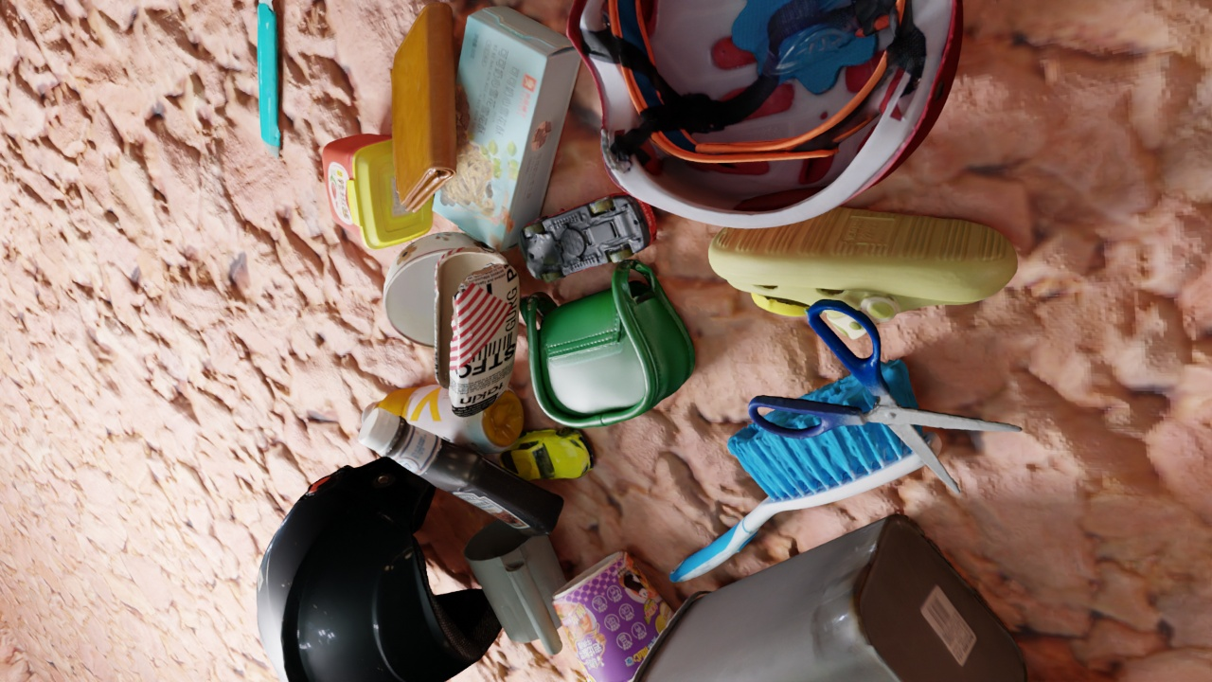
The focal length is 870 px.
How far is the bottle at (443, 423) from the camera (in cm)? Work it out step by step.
Endpoints: (364, 412), (524, 423)
True span ≈ 15.8 cm
Span in pixels = √((524 − 364)² + (423 − 412)²) = 160 px
Distance from the camera = focal length × true span / span in pixels = 870 × 15.8 / 160 = 85.9 cm
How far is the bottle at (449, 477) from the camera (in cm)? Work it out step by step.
Endpoints: (362, 420), (557, 522)
True span ≈ 20.1 cm
Span in pixels = √((557 − 362)² + (522 − 420)²) = 220 px
Distance from the camera = focal length × true span / span in pixels = 870 × 20.1 / 220 = 79.5 cm
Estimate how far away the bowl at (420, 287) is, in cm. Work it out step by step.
Endpoints: (464, 233), (398, 333)
True span ≈ 10.5 cm
Span in pixels = √((464 − 398)² + (333 − 233)²) = 120 px
Distance from the camera = focal length × true span / span in pixels = 870 × 10.5 / 120 = 76.1 cm
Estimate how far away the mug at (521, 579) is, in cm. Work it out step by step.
Endpoints: (494, 520), (559, 651)
True span ≈ 14.5 cm
Span in pixels = √((559 − 494)² + (651 − 520)²) = 146 px
Distance from the camera = focal length × true span / span in pixels = 870 × 14.5 / 146 = 86.4 cm
